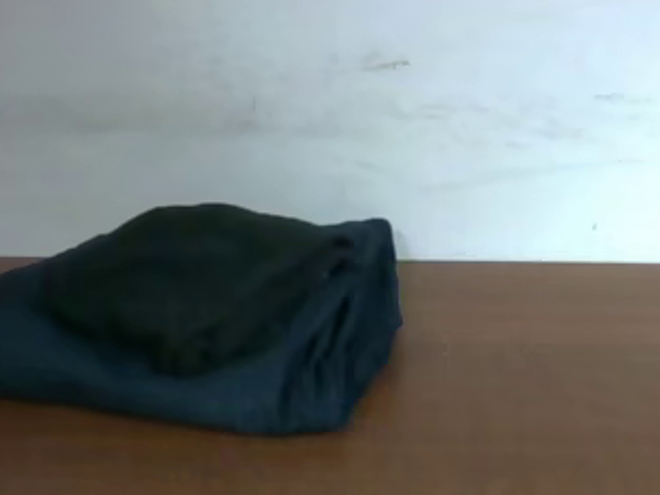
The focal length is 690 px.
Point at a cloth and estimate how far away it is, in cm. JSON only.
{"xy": [184, 287], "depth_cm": 43.7}
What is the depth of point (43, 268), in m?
0.455
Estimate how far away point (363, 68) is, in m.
0.553
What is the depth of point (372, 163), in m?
0.590
